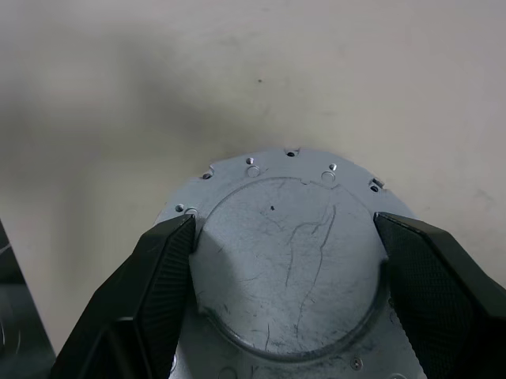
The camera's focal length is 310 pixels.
The round grey metal lid has a width of 68 mm.
